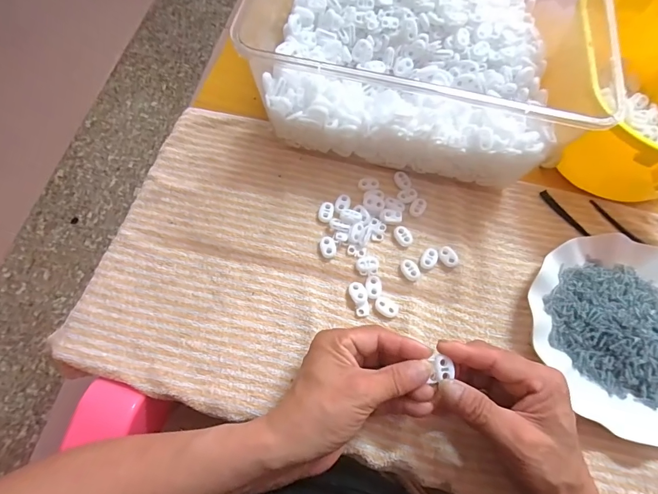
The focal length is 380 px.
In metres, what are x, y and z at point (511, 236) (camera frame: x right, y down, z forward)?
(0.192, -0.012, 0.403)

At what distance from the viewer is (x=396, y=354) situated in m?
0.300

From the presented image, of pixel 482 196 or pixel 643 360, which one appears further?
pixel 482 196

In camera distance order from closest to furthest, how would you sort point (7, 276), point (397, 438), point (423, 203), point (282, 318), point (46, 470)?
point (46, 470), point (397, 438), point (282, 318), point (423, 203), point (7, 276)

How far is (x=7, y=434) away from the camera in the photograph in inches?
29.05

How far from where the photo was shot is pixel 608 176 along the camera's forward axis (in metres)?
0.417

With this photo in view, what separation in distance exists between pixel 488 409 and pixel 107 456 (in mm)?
266

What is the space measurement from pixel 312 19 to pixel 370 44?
2.56 inches

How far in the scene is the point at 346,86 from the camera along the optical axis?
15.39 inches

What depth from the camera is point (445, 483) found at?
0.314 m

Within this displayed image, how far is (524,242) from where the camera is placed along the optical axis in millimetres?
401

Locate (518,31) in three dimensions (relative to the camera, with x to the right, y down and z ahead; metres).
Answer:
(0.202, -0.231, 0.410)

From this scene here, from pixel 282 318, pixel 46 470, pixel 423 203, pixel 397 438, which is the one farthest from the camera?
pixel 423 203

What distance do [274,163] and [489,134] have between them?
8.63 inches

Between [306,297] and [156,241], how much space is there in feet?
0.517

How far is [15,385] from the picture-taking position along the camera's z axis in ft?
2.537

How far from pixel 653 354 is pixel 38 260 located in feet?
3.619

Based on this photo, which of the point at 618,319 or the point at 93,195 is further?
the point at 93,195

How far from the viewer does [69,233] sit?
90.3 centimetres

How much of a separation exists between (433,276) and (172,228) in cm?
26.4

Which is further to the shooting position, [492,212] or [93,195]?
[93,195]

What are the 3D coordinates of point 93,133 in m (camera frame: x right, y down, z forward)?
(-0.635, -0.307, 1.033)

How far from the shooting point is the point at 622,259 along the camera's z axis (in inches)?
15.09
